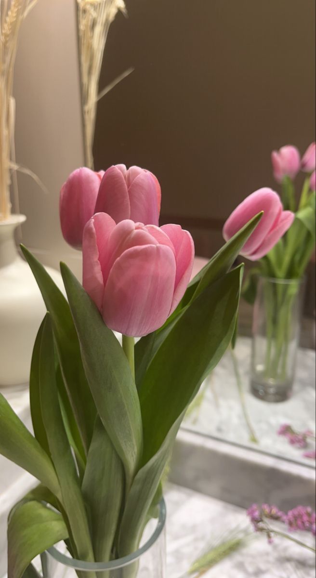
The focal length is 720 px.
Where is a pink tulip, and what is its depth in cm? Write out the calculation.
Location: (136, 271)
Edge pixels: (103, 213), (156, 328)
Size in the image = √((156 − 103)² + (328 − 213)²) = 127 px
Real size ≈ 6.4 cm
Distance from the camera = focal length × real size / size in the image = 720 × 6.4 / 127 = 36.3 cm
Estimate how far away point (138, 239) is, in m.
0.355
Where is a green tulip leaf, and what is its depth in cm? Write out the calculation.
Location: (61, 447)
Edge pixels: (46, 315), (84, 559)
Size in the image = √((84 − 46)² + (559 − 315)²) = 247 px
Real size ≈ 14.6 cm
Distance from the camera = focal length × real size / size in the image = 720 × 14.6 / 247 = 42.6 cm
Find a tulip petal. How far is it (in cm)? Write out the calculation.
Location: (96, 255)
Edge pixels: (98, 308), (99, 213)
Size in the image = √((99 − 98)² + (308 − 213)²) = 95 px
Real size ≈ 4.9 cm
Distance from the camera = focal length × real size / size in the image = 720 × 4.9 / 95 = 37.1 cm
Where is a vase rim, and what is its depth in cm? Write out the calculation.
Location: (118, 561)
Edge pixels: (63, 564), (164, 526)
Size in the image = √((164 − 63)² + (564 − 526)²) = 108 px
Real size ≈ 6.4 cm
Distance from the camera = focal length × real size / size in the image = 720 × 6.4 / 108 = 42.7 cm
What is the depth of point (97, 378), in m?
0.379
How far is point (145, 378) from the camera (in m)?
0.436
